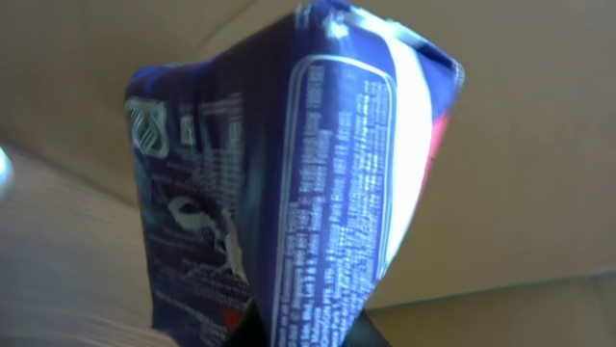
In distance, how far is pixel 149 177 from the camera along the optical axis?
0.352ft

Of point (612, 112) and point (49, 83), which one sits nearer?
point (49, 83)

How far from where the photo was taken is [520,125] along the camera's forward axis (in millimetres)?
306

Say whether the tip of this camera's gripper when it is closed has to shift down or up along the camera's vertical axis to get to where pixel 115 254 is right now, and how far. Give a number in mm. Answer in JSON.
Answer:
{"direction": "down", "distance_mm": 59}

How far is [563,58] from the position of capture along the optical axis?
25.2 centimetres

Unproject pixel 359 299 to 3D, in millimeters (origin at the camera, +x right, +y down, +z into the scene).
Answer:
(11, 25, 61)

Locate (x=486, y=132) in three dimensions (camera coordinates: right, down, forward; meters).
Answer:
(0.182, -0.040, 0.312)

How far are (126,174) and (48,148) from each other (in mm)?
80

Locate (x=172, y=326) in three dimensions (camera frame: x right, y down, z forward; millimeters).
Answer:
(-50, 58, 117)

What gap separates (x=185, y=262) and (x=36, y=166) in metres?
0.33

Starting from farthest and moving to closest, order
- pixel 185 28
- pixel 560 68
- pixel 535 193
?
pixel 535 193 > pixel 560 68 > pixel 185 28

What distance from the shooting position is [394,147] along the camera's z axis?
0.210 feet

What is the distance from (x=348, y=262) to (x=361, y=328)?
0.042 feet

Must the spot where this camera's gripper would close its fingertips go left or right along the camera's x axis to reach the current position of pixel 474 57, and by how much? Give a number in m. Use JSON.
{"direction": "right", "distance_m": 0.137}

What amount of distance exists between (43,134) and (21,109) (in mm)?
33

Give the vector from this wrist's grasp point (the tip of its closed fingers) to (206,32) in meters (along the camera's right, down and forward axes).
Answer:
(-0.073, -0.138, 0.135)

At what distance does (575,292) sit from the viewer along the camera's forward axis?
508 mm

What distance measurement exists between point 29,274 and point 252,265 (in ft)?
1.11

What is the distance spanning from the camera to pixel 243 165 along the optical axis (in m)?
0.07

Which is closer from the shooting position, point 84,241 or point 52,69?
point 52,69

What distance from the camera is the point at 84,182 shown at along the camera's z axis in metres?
0.36

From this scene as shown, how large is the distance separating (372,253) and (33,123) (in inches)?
15.03

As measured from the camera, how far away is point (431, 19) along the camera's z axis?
8.97 inches

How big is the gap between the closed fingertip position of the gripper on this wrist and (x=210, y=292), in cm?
3.3

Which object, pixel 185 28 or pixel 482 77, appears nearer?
pixel 185 28

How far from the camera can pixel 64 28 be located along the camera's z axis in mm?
230

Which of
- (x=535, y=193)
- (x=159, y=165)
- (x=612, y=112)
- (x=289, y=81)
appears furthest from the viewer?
(x=535, y=193)
